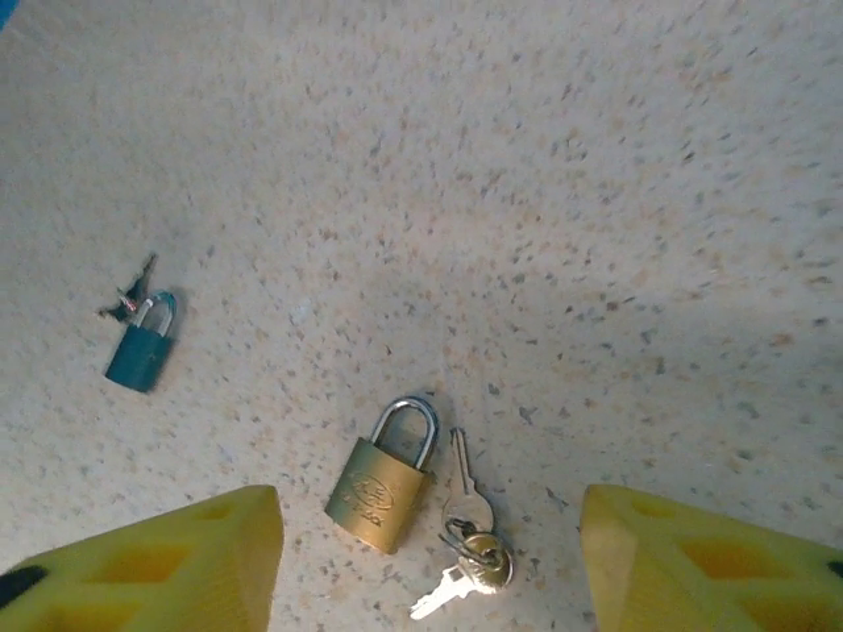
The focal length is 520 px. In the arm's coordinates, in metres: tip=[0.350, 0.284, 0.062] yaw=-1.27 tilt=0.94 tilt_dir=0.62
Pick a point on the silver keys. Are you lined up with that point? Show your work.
Silver keys: pixel (464, 540)
Spot straight below the gripper: (508, 523)
Offset right in the image ≈ -0.013 m
Offset up in the image ≈ -0.003 m
Image right, in the arm's axes = (cos(yaw), sin(yaw)) = (cos(-1.27), sin(-1.27)) = (0.296, -0.955)
Image up, in the arm's axes = (-sin(yaw), cos(yaw)) = (0.955, 0.296)
Move = offset right × image right + offset up × image up = -0.013 × (0.296, -0.955) + (-0.003) × (0.955, 0.296) = (-0.007, 0.012) m
Target = tip + move = (0.350, 0.284) + (-0.007, 0.012) = (0.343, 0.296) m
Distance to move = √((-0.007)² + 0.012²) = 0.014 m
Lined up (within 0.02 m)? 0.014 < 0.02, so yes
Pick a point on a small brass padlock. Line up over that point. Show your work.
Small brass padlock: pixel (382, 481)
Spot straight below the gripper: (508, 523)
Offset right in the image ≈ -0.032 m
Offset up in the image ≈ 0.012 m
Image right, in the arm's axes = (cos(yaw), sin(yaw)) = (cos(-1.27), sin(-1.27)) = (0.296, -0.955)
Image up, in the arm's axes = (-sin(yaw), cos(yaw)) = (0.955, 0.296)
Move = offset right × image right + offset up × image up = -0.032 × (0.296, -0.955) + 0.012 × (0.955, 0.296) = (0.002, 0.034) m
Target = tip + move = (0.350, 0.284) + (0.002, 0.034) = (0.352, 0.318) m
Distance to move = √(0.002² + 0.034²) = 0.034 m
Lined up before moving (within 0.02 m)? 0.034 ≥ 0.02, so no
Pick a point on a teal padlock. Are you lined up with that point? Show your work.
Teal padlock: pixel (141, 352)
Spot straight below the gripper: (508, 523)
Offset right in the image ≈ -0.143 m
Offset up in the image ≈ 0.068 m
Image right, in the arm's axes = (cos(yaw), sin(yaw)) = (cos(-1.27), sin(-1.27)) = (0.296, -0.955)
Image up, in the arm's axes = (-sin(yaw), cos(yaw)) = (0.955, 0.296)
Move = offset right × image right + offset up × image up = -0.143 × (0.296, -0.955) + 0.068 × (0.955, 0.296) = (0.023, 0.157) m
Target = tip + move = (0.350, 0.284) + (0.023, 0.157) = (0.373, 0.441) m
Distance to move = √(0.023² + 0.157²) = 0.159 m
Lined up (within 0.02 m)? 0.159 ≥ 0.02, so no
